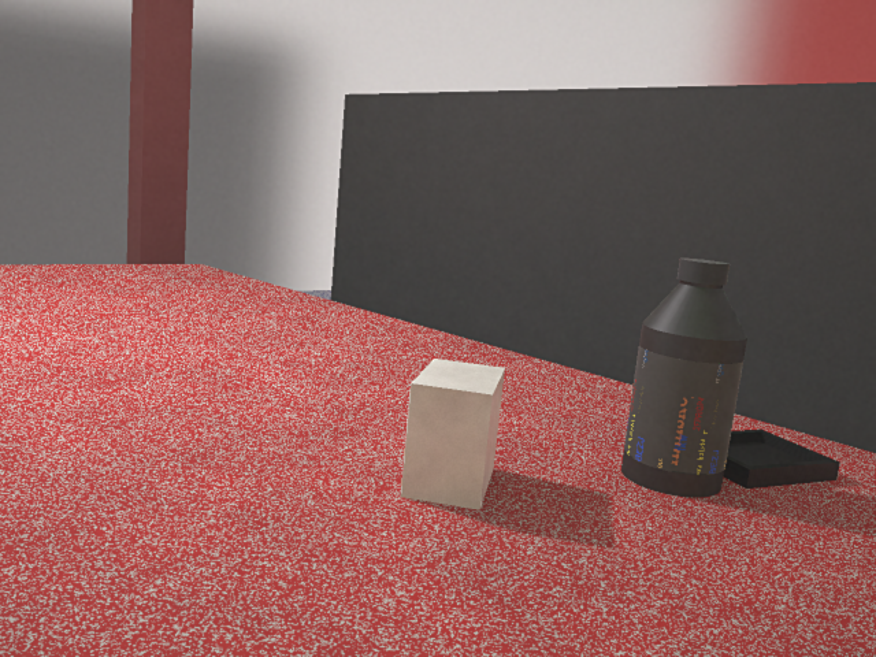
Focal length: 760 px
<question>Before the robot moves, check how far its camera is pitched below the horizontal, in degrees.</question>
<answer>Approximately 11°</answer>
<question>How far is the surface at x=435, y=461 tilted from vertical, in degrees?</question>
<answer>Approximately 0°</answer>
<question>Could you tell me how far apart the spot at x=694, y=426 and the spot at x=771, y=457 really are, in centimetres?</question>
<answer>Approximately 12.4 centimeters</answer>
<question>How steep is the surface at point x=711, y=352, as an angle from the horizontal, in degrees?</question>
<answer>Approximately 90°</answer>
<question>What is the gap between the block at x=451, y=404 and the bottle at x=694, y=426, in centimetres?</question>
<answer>Approximately 8.7 centimeters</answer>
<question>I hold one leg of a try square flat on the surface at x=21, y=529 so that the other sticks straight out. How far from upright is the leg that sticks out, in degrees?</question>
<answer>Approximately 0°</answer>
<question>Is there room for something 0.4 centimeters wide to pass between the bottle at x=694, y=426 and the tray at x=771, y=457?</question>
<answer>Yes</answer>
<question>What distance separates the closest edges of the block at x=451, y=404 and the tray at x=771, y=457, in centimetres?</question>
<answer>Approximately 15.5 centimeters</answer>
